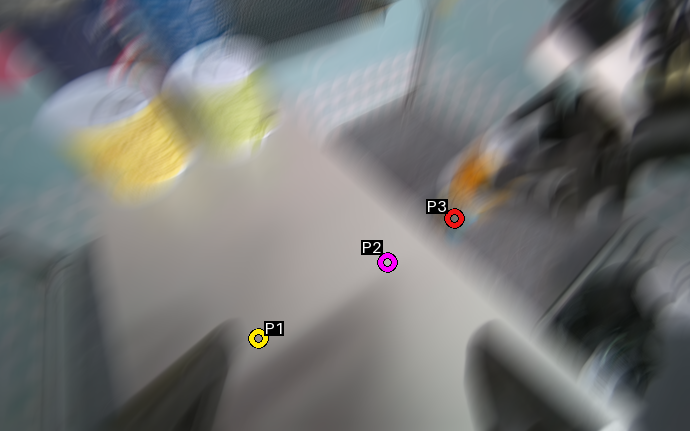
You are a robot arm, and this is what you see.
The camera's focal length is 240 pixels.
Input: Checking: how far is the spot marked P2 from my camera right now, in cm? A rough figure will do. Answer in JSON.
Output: {"result_cm": 18}
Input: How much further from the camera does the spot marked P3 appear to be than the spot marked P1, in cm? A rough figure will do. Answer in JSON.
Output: {"result_cm": 43}
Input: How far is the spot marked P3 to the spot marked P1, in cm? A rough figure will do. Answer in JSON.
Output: {"result_cm": 53}
